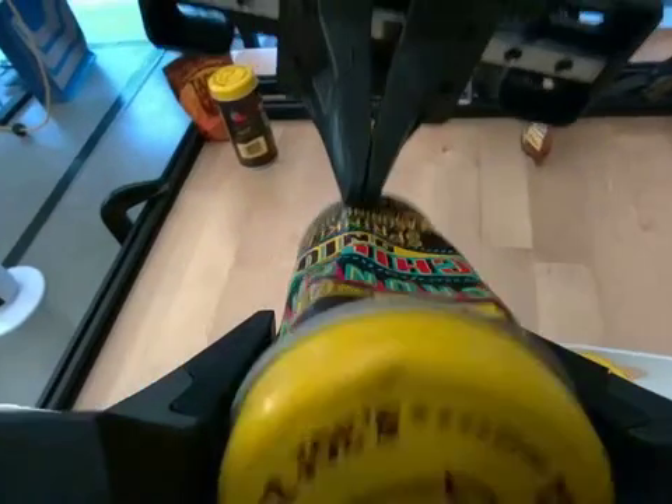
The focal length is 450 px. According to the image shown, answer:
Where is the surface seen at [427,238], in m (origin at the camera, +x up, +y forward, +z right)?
(0.003, 0.104, 0.021)

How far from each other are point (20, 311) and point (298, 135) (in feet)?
4.857

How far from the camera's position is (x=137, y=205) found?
0.499 m

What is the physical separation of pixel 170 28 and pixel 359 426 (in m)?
0.179

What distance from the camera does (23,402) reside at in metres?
1.349

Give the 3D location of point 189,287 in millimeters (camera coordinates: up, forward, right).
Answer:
(-35, 441, -144)

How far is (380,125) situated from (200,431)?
9.7cm

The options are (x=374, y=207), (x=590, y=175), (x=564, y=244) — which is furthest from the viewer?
(x=590, y=175)

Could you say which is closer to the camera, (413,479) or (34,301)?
(413,479)

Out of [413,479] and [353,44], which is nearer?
[413,479]

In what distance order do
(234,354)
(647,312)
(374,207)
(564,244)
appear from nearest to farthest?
(234,354) → (374,207) → (647,312) → (564,244)

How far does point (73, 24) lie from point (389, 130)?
10.122 feet

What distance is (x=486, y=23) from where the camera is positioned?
0.143m

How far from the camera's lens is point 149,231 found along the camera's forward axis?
0.480 m

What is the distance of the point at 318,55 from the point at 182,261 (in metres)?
0.353

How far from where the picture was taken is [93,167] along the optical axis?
2.044 metres

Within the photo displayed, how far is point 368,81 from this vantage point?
0.133m

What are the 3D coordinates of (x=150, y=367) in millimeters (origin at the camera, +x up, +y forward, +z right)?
(-102, 393, -164)

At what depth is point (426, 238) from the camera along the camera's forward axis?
103 mm

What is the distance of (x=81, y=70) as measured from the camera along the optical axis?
2.578 m

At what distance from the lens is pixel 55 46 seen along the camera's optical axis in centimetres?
236.5

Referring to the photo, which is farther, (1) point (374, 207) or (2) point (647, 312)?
(2) point (647, 312)

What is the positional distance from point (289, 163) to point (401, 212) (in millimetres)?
428
